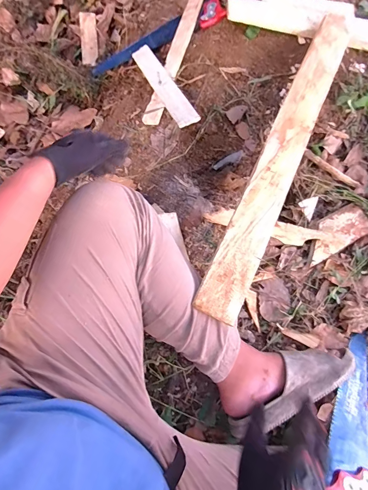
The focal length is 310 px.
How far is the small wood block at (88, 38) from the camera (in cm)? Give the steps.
Endpoints: (86, 12), (90, 65)
Actual size ≈ 17.8 cm
Size in the image = sqrt((90 - 86)^2 + (65 - 12)^2) = 53 px
Depth = focal length * actual size / size in the image = 310 * 17.8 / 53 = 104.1 cm
